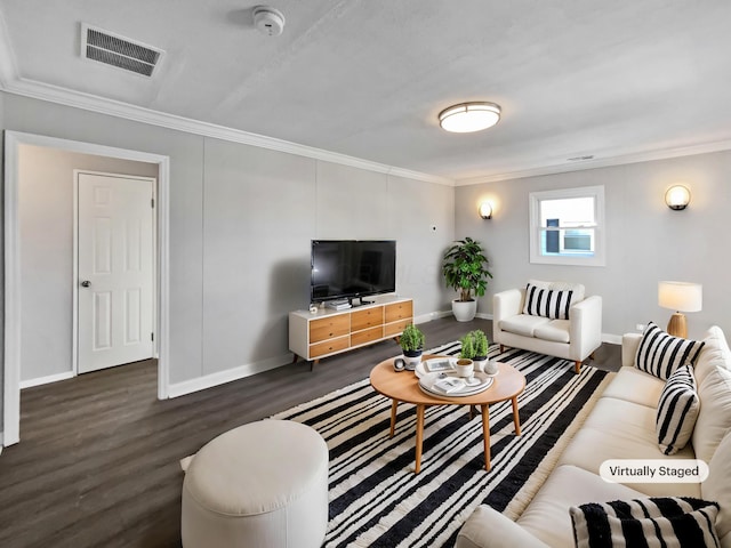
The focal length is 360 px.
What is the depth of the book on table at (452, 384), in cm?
225.8
